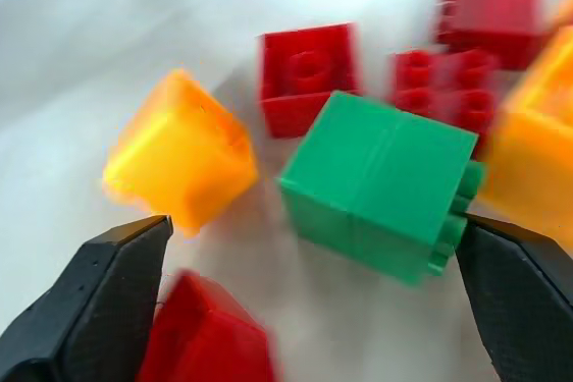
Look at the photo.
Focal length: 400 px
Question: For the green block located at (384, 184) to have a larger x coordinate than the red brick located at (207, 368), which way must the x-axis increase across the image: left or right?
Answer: right

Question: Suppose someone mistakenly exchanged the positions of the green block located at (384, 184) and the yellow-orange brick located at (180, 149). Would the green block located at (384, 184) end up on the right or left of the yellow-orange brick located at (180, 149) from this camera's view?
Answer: left

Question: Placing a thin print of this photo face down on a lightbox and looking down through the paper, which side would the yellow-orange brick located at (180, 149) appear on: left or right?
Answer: right

